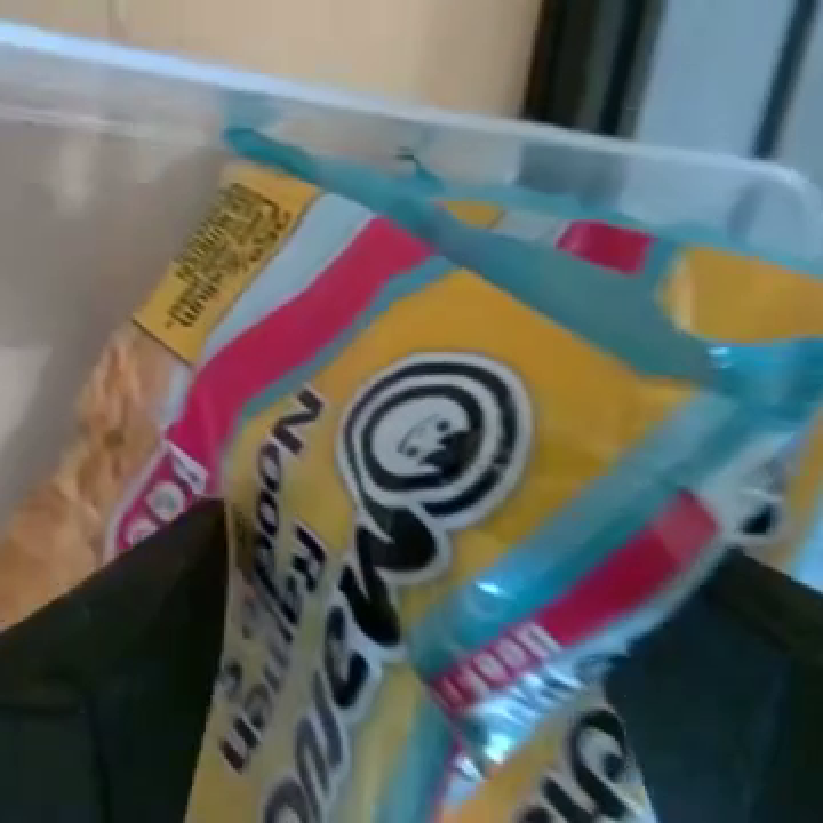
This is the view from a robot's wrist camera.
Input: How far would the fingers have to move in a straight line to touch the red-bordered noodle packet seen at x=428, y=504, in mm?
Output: 28 millimeters
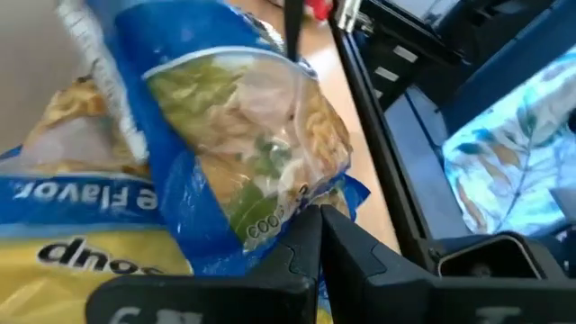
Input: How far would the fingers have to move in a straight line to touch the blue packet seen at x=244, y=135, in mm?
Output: 40 millimeters
